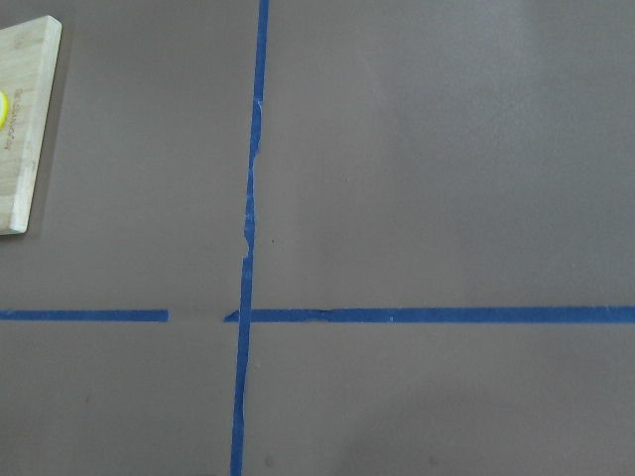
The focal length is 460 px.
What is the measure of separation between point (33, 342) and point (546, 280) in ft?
1.434

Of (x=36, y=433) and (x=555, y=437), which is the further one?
(x=36, y=433)

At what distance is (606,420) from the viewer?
10.07 inches

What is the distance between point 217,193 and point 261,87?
98 millimetres

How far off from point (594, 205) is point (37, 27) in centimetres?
56.4

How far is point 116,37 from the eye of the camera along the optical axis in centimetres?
47.1

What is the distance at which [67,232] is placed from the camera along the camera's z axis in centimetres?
43.9

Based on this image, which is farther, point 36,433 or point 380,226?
point 36,433

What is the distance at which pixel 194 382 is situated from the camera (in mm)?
355

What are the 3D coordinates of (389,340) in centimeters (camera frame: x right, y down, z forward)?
(4.7, 7.0, 30.8)

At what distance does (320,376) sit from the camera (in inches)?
12.59

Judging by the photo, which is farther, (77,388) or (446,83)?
(77,388)

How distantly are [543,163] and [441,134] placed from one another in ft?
0.228

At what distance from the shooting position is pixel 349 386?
31.1 cm

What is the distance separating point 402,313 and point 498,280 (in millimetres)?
65

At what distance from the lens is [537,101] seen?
0.999 feet

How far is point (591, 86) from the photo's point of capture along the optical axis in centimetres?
29.4

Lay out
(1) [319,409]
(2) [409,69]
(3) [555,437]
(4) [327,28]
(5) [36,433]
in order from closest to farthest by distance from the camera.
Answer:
1. (3) [555,437]
2. (1) [319,409]
3. (2) [409,69]
4. (4) [327,28]
5. (5) [36,433]

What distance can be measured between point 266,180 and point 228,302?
101 millimetres

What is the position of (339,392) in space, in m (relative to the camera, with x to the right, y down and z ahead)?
(0.014, 0.106, 0.313)

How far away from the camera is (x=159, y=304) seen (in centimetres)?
38.2

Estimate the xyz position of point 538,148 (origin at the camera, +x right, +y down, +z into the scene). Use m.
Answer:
(0.143, -0.057, 0.298)

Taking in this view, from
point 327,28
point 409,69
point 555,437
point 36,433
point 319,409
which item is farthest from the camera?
point 36,433
